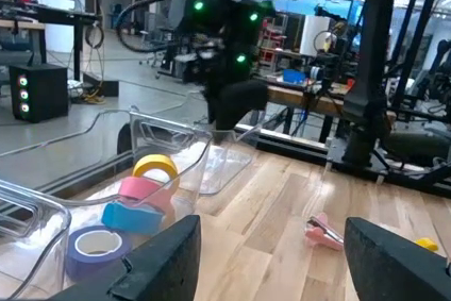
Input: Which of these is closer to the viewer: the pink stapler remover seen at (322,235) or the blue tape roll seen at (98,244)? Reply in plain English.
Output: The nearer one is the blue tape roll.
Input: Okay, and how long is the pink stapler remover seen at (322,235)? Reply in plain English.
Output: It comes to about 5.4 centimetres.
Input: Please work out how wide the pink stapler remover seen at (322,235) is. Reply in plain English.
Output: The pink stapler remover seen at (322,235): about 3.6 centimetres.
